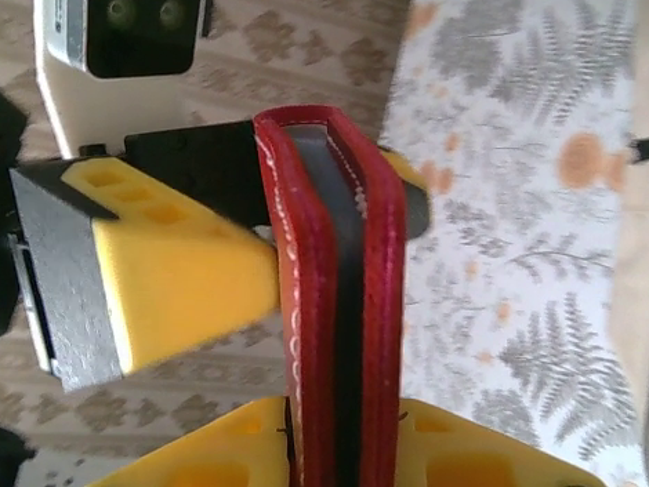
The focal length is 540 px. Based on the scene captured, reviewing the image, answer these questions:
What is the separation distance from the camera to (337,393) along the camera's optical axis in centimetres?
6.2

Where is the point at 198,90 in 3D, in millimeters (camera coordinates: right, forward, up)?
(-166, 702, 201)

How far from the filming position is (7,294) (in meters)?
0.249

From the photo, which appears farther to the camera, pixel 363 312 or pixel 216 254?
pixel 216 254

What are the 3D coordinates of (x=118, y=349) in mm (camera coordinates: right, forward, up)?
(-45, 118, -23)

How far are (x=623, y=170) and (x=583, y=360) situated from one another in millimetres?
125

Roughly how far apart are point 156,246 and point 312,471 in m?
0.064

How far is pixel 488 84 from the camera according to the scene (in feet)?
1.602

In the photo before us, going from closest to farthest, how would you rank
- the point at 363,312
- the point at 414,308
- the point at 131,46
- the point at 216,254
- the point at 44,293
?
the point at 363,312
the point at 216,254
the point at 44,293
the point at 131,46
the point at 414,308

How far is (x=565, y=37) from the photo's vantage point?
399mm

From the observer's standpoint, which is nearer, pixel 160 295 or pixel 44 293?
pixel 160 295

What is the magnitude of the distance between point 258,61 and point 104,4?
583mm

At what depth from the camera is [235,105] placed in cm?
72.0

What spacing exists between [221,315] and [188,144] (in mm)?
89

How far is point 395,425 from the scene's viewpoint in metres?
0.062

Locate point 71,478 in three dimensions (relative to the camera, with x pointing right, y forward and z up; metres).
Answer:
(-0.206, 0.445, -0.191)

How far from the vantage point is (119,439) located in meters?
0.797

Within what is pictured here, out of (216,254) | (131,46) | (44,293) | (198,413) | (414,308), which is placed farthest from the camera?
(198,413)

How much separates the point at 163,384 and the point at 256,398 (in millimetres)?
143

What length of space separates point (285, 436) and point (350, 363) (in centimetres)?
2.3

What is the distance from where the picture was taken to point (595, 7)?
37.3 centimetres

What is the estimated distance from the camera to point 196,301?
0.115 meters

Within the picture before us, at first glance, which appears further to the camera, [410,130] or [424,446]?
[410,130]
